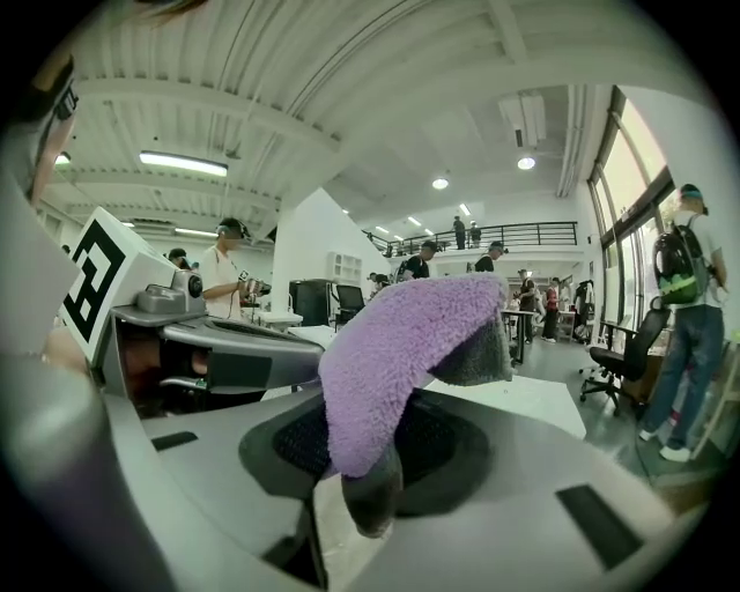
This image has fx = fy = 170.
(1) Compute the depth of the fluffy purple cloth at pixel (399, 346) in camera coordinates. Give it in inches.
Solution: 2.7 inches.
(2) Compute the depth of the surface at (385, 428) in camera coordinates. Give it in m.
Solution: 0.066 metres.
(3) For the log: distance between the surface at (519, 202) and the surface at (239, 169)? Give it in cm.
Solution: 684.5 centimetres.
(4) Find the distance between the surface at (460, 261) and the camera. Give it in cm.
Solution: 536.9 centimetres.
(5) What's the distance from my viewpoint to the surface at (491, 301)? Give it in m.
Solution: 0.069 metres.
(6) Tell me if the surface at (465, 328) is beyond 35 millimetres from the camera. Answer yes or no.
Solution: Yes.
